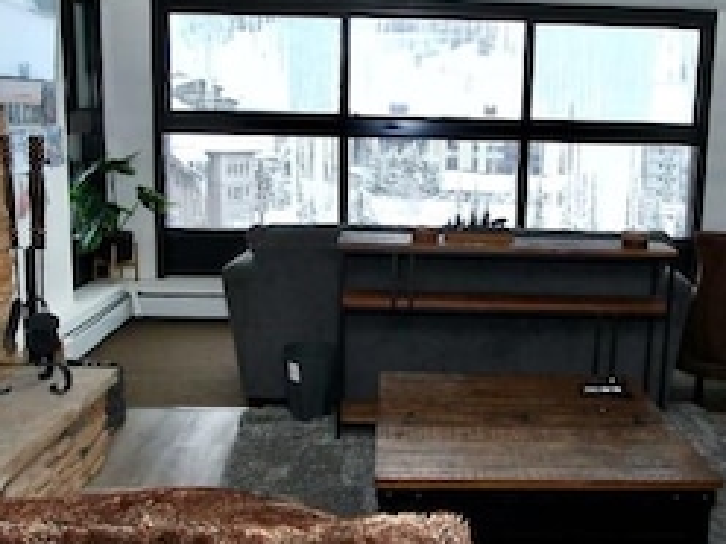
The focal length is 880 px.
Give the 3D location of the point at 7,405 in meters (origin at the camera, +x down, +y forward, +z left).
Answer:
(0.41, 2.91, 1.10)

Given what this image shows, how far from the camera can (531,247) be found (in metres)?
3.60

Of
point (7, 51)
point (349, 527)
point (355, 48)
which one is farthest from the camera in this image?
point (355, 48)

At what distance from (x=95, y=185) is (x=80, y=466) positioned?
2810 mm

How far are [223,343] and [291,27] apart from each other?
6.89 feet

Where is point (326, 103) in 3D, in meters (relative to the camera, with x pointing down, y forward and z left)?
(-1.11, 5.78, 0.22)

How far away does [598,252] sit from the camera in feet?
11.5

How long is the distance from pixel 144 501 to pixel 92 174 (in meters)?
4.41

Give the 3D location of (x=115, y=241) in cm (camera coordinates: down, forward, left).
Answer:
(-20, 577, 154)

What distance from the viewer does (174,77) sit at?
5.83 metres

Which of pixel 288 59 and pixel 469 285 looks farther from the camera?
pixel 288 59

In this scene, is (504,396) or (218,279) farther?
(218,279)

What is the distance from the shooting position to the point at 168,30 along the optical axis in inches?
227

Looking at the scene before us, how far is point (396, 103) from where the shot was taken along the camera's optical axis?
19.0ft

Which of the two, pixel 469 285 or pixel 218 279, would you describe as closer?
pixel 469 285

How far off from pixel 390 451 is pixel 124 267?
3822 millimetres

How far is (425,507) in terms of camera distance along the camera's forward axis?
7.47 feet

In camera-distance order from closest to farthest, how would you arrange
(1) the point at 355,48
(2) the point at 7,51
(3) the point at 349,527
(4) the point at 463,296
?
(3) the point at 349,527 → (2) the point at 7,51 → (4) the point at 463,296 → (1) the point at 355,48

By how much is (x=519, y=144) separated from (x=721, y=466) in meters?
2.96

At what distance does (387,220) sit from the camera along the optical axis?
593cm

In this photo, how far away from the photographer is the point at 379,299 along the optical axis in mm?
3688

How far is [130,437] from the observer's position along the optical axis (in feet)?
12.1

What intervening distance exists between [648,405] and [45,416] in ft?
6.16
